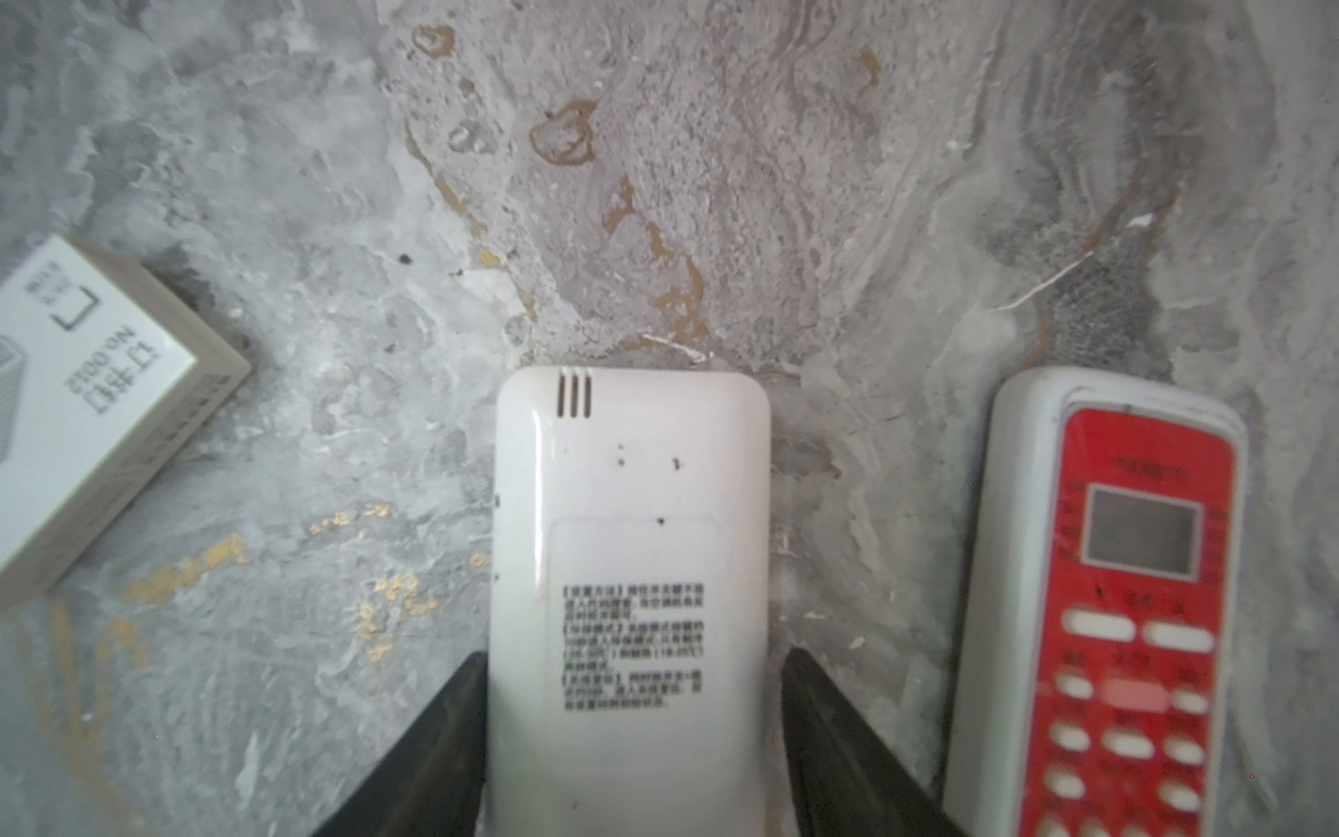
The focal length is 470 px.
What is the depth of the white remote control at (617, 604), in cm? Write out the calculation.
Actual size: about 5.1 cm
Edge pixels: (491, 600), (767, 609)
Size in pixels = sqrt((767 - 491)^2 + (609 - 600)^2) = 276 px
Distance from the camera = focal length * actual size / size in pixels = 470 * 5.1 / 276 = 8.7 cm
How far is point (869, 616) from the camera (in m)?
0.108
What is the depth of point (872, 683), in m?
0.108
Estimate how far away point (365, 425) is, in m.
0.098
